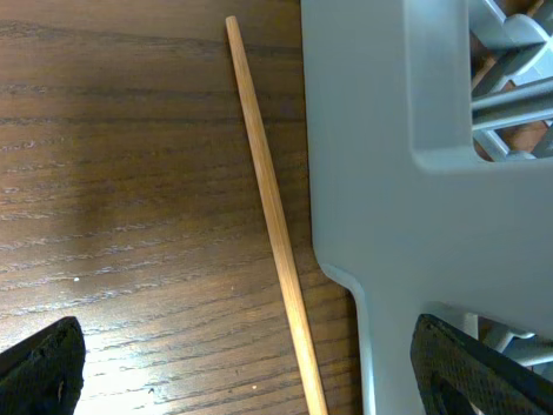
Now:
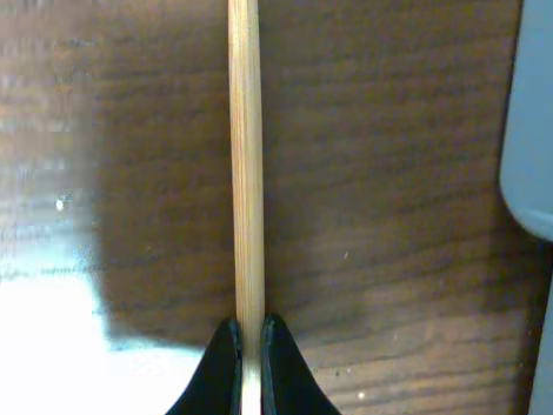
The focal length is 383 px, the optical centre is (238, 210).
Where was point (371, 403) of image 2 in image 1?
[262, 393]
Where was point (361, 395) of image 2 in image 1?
[254, 387]
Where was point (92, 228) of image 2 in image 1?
[61, 281]
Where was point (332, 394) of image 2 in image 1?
[234, 387]
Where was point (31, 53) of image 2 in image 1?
[23, 173]
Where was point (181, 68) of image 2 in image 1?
[118, 177]
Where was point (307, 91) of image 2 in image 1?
[197, 186]
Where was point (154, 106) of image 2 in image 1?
[101, 200]
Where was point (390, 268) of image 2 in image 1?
[262, 294]
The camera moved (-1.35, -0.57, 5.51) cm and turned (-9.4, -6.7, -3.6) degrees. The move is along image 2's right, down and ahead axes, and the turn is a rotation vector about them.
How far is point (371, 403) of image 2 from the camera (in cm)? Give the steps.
Match in image 1: (262, 393)
Lens distortion: small
With the camera's turn undone = (262, 393) rotated by (9.4, 6.7, 3.6) degrees = (296, 325)
Parallax in y = 325 - 403 = -78 px
Pixels from centre = 325 - 210 = 115 px
Depth = (focal length * move down - pixels from centre * move ahead) / parallax = (383 * (-0.57) - 115 * 5.51) / (-78) = (-218.31 - 633.65) / (-78) = -851.96 / (-78) = 10.9 cm
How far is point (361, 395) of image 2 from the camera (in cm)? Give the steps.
Match in image 1: (254, 387)
Lens distortion: small
With the camera's turn undone = (254, 387) rotated by (9.4, 6.7, 3.6) degrees = (288, 319)
Parallax in y = 319 - 395 = -76 px
Pixels from centre = 319 - 210 = 109 px
Depth = (focal length * move down - pixels from centre * move ahead) / parallax = (383 * (-0.57) - 109 * 5.51) / (-76) = (-218.31 - 600.59) / (-76) = -818.9 / (-76) = 10.8 cm
